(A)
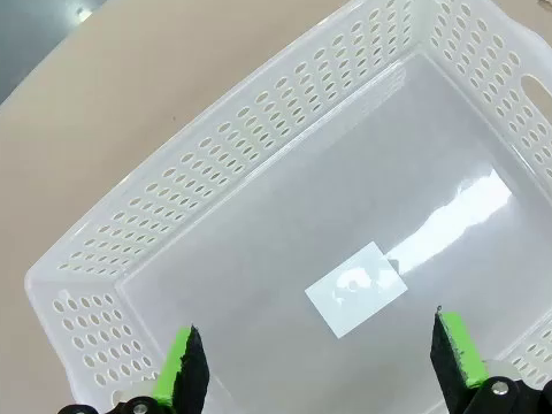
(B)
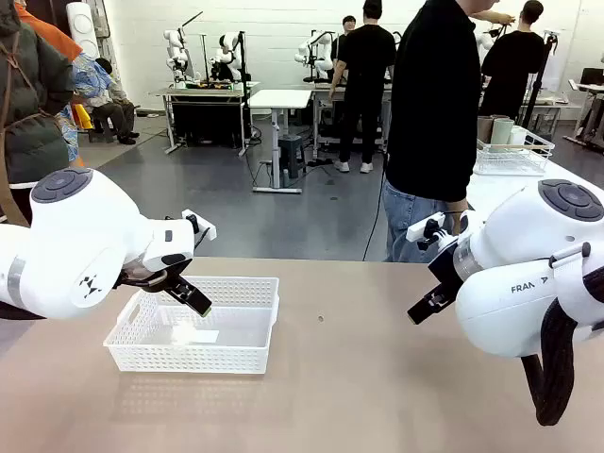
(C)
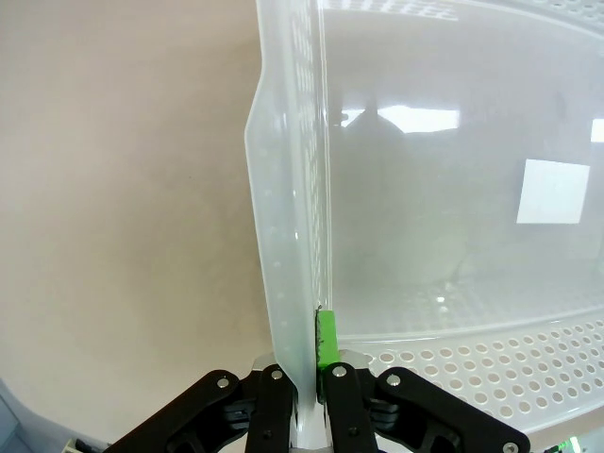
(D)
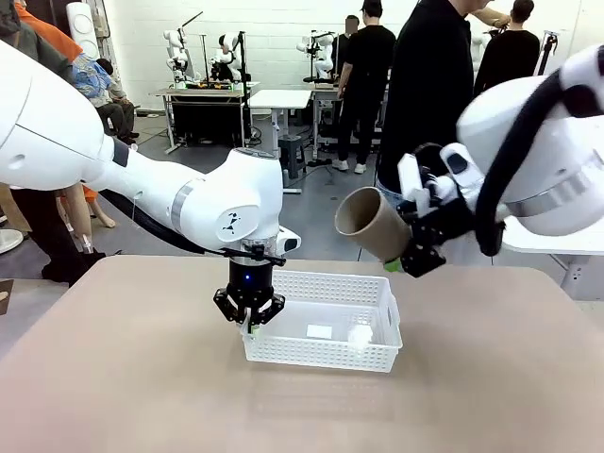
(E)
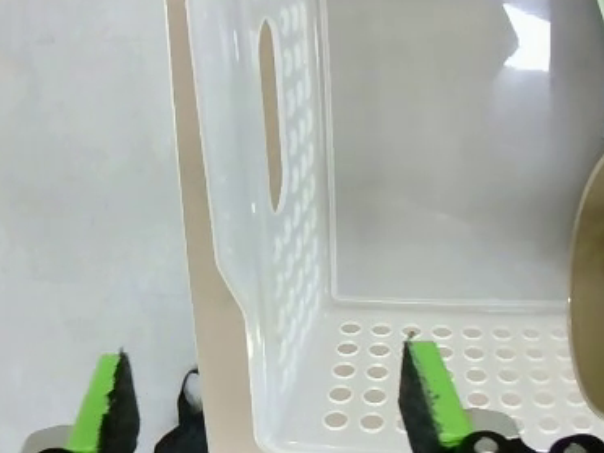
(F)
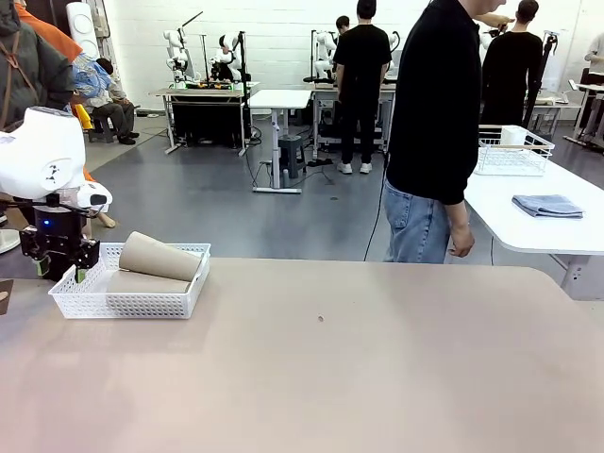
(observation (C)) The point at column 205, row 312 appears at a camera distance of two hundred seven millimetres.
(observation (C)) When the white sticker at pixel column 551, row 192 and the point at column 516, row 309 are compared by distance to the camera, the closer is the white sticker at pixel column 551, row 192.
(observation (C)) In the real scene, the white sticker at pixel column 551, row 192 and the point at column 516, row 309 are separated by seventy-nine millimetres, point to point.
